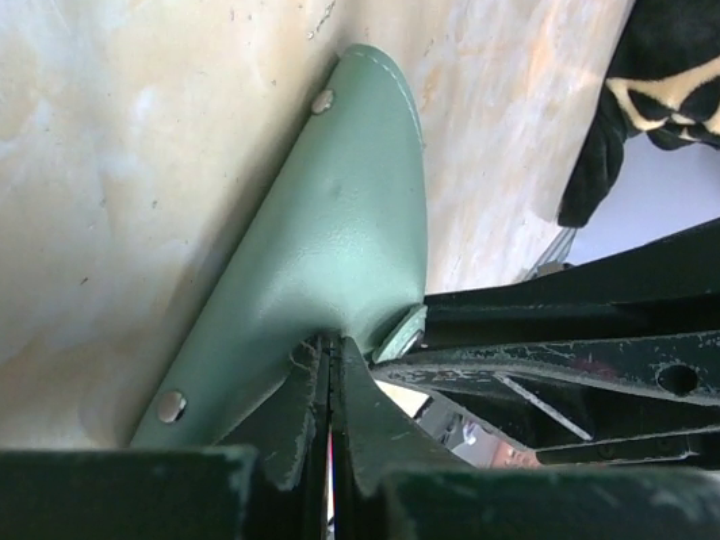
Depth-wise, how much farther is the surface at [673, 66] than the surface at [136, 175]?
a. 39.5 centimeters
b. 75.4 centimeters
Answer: a.
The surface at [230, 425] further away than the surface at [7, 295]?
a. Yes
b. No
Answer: a.
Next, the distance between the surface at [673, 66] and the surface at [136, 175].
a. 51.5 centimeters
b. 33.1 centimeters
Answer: a.
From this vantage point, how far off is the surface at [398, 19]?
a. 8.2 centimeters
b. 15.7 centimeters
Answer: b.
